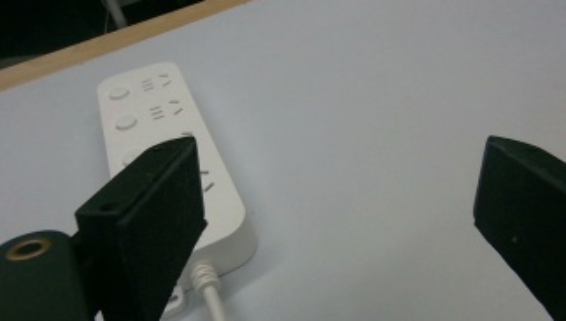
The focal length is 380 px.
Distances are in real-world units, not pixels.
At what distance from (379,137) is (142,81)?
19.9cm

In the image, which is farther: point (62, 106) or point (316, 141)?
point (62, 106)

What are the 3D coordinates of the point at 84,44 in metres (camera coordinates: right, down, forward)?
(-0.249, -0.146, 0.507)

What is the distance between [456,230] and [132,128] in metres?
0.231

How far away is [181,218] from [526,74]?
344mm

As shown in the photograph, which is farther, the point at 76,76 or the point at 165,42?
the point at 165,42

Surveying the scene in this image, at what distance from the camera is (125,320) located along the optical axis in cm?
7.8

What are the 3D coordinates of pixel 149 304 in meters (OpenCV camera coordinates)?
(-0.027, 0.030, 0.080)

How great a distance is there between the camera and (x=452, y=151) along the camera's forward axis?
0.879ft

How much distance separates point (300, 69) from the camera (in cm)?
37.4

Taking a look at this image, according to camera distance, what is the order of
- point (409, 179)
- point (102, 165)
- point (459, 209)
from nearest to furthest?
point (459, 209) < point (409, 179) < point (102, 165)

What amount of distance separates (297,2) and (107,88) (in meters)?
0.272

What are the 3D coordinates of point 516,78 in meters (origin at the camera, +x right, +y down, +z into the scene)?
(0.206, -0.073, 0.321)

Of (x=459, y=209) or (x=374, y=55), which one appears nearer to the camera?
(x=459, y=209)

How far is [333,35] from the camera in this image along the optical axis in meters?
0.415

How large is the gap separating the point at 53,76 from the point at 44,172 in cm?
16.0

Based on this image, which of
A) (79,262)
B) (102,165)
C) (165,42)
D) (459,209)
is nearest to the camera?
(79,262)

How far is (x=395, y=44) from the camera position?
0.387 metres

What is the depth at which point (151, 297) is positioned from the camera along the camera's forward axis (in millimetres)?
80

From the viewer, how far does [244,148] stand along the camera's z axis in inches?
11.84

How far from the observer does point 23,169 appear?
12.41 inches

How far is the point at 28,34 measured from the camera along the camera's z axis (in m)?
1.728
